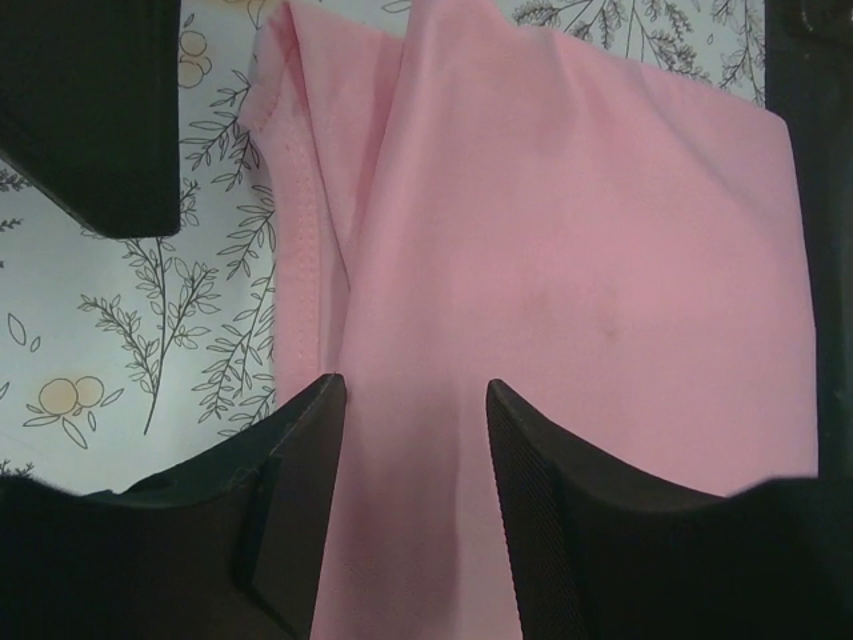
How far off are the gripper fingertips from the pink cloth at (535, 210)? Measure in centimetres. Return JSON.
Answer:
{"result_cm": 7.9}
